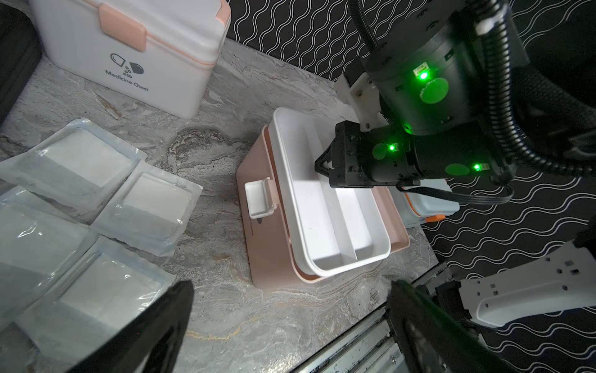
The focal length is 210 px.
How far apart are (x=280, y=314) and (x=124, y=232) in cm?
24.5

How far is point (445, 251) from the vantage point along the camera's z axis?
2.288 ft

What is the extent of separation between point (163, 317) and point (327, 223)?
0.717ft

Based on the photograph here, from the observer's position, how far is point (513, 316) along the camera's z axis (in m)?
0.33

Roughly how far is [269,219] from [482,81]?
23.5 cm

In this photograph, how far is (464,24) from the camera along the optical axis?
113mm

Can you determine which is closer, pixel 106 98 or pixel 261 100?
pixel 106 98

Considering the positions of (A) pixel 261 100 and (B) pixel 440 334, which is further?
(A) pixel 261 100

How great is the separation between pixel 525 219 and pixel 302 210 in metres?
0.67

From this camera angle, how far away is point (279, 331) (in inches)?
12.44

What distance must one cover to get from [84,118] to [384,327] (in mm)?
628

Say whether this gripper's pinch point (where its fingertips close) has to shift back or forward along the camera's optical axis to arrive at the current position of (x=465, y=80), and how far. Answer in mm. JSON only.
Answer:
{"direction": "forward", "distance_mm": 24}

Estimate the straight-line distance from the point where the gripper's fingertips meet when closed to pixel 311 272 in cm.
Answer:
13.7

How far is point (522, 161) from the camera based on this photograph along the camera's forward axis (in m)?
0.13

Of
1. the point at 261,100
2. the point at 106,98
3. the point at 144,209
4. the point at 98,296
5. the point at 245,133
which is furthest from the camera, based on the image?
the point at 261,100

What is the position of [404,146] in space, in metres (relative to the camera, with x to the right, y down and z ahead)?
(0.100, -0.026, 0.189)

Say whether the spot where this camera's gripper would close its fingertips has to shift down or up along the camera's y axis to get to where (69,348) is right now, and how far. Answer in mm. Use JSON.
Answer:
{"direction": "down", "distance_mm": 98}

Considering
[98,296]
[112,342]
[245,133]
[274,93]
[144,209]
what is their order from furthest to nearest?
[274,93] > [245,133] > [144,209] > [98,296] > [112,342]

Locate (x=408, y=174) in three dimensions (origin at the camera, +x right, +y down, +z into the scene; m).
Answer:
(0.106, -0.002, 0.191)

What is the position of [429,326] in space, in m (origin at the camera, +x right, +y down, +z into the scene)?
(0.046, 0.047, 0.070)

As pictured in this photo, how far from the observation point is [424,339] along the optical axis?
7.6 cm

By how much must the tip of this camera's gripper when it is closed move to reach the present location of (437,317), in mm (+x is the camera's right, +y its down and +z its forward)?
(48, -6, -26)

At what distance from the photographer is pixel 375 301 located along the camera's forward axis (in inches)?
17.75

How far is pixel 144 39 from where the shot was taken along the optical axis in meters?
0.27

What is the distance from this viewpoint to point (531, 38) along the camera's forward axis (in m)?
0.55

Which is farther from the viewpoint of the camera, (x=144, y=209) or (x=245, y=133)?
(x=245, y=133)
